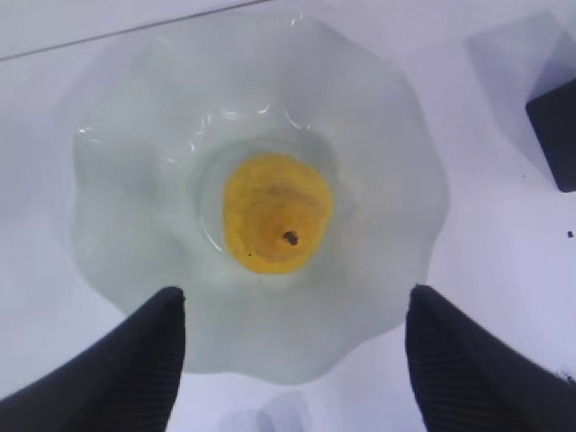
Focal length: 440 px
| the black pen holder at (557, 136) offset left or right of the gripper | 18 cm right |
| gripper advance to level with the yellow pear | 17 cm |
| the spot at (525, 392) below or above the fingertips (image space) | below |
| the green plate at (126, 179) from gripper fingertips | 20 cm |
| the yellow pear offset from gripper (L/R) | 1 cm left |
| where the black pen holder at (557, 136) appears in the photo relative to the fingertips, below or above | above |
